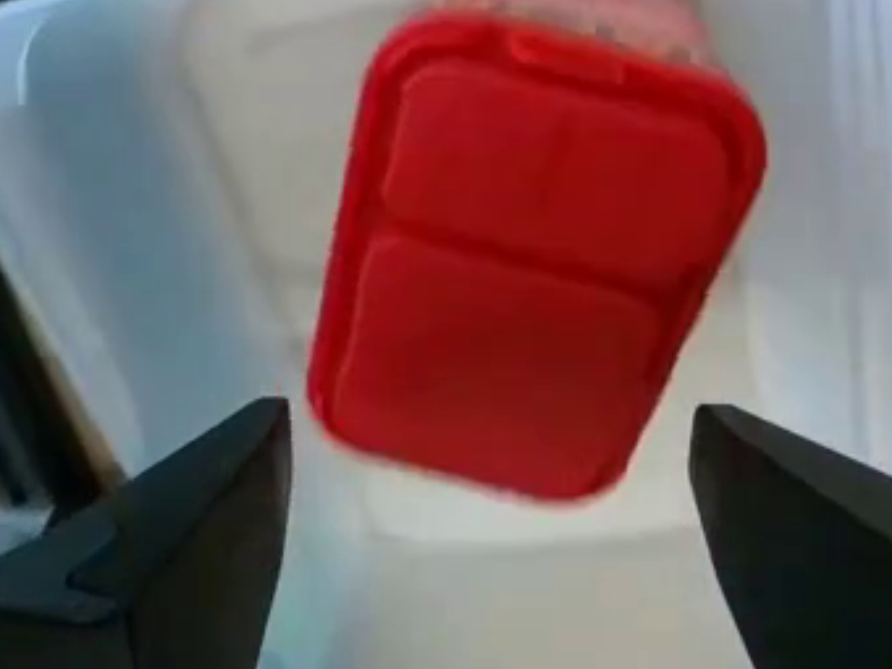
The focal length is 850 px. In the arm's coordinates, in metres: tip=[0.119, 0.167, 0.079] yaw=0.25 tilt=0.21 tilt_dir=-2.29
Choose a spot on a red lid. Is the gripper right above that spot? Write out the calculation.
Red lid: pixel (528, 255)
Where the gripper would land: (478, 406)
Error right in the picture ≈ 0.006 m
Error up in the picture ≈ 0.023 m
Picture right, in the arm's axes = (cos(yaw), sin(yaw)) = (cos(0.25), sin(0.25)) = (0.969, 0.247)
Picture up, in the arm's axes = (-sin(yaw), cos(yaw)) = (-0.247, 0.969)
Move = error right × picture right + error up × picture up = 0.006 × (0.969, 0.247) + 0.023 × (-0.247, 0.969) = (0.000, 0.024) m
Goal = tip + move = (0.119, 0.167) + (0.000, 0.024) = (0.119, 0.191) m
Length of the move = √(0.000² + 0.024²) = 0.024 m
Lined up (within 0.02 m)? 0.024 ≥ 0.02, so no
